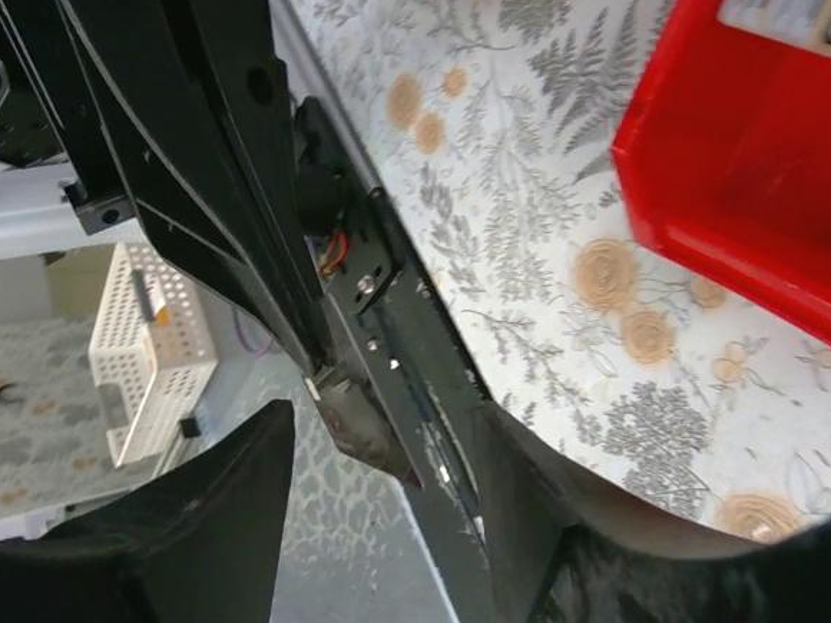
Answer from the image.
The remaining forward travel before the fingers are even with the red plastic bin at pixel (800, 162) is 13.9 cm.
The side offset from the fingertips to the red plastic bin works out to 17.5 cm right.
